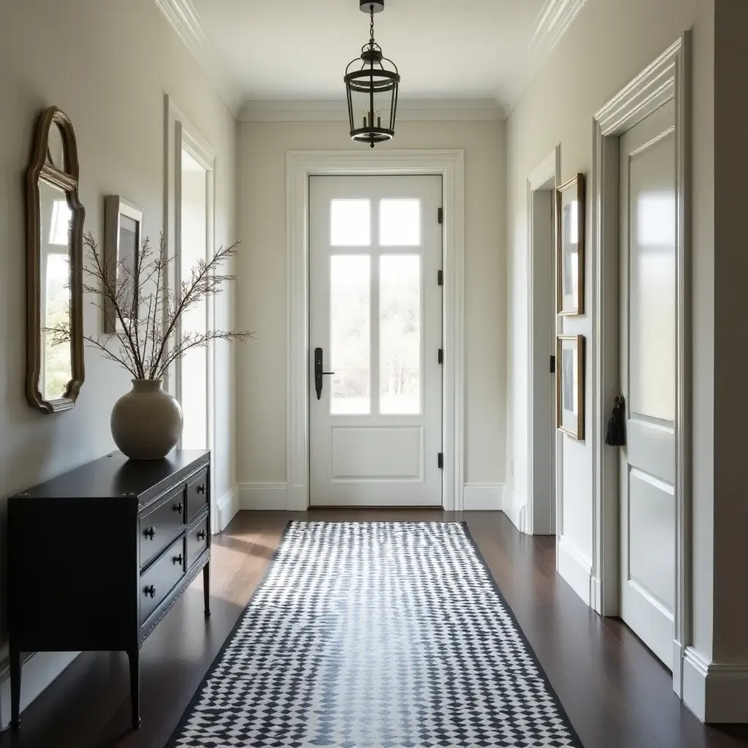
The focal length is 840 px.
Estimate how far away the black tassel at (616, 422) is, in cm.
346.9
